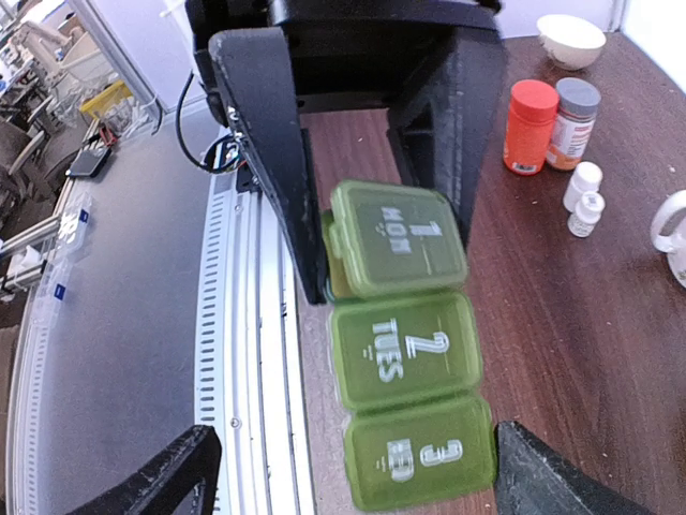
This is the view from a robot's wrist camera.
What's the length of the vector from point (636, 252) to point (510, 249) in m? Leave out the unit.
Answer: 0.16
From point (85, 441), how far is point (357, 113) in m? Leave out the unit.
Answer: 0.61
does point (552, 26) sit closer to the lens than point (636, 252) does
True or false?
Answer: false
Distance of point (154, 235) from the lens in m? Leave out the unit.
Answer: 0.49
